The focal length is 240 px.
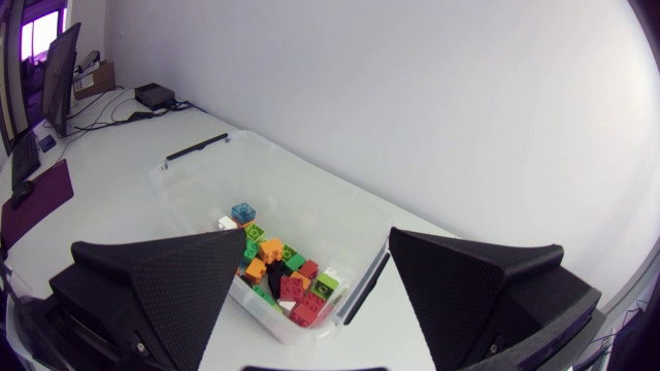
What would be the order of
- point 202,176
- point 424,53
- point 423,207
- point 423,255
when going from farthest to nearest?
point 423,207 → point 424,53 → point 202,176 → point 423,255

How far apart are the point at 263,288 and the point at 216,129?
560 millimetres

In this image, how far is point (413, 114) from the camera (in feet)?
1.556

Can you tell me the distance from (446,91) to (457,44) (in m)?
0.104

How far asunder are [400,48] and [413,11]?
0.090 meters

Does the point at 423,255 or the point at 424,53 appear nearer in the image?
the point at 423,255

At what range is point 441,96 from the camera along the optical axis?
0.424 metres

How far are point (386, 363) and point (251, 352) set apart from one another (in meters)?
0.199

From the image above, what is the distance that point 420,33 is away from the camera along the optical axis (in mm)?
384

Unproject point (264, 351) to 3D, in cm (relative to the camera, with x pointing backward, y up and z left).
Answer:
(-25.0, -24.8, 7.8)

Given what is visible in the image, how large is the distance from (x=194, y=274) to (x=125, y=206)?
0.497 m

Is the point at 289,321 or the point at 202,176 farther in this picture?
the point at 202,176

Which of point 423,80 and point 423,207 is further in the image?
point 423,207

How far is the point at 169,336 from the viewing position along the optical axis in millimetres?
47

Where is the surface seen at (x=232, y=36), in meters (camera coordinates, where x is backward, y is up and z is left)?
(-0.601, 0.425, 0.273)

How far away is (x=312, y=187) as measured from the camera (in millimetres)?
324

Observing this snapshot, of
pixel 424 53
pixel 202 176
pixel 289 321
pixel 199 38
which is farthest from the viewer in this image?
pixel 199 38

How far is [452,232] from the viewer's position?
0.539 m

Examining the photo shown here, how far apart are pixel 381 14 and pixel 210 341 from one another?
0.658m

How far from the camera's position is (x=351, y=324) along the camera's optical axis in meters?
0.310

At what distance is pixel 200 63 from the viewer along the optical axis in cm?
71.7

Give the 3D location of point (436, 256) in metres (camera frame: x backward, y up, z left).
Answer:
(-0.071, -0.029, -0.040)

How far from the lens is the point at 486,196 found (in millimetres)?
456
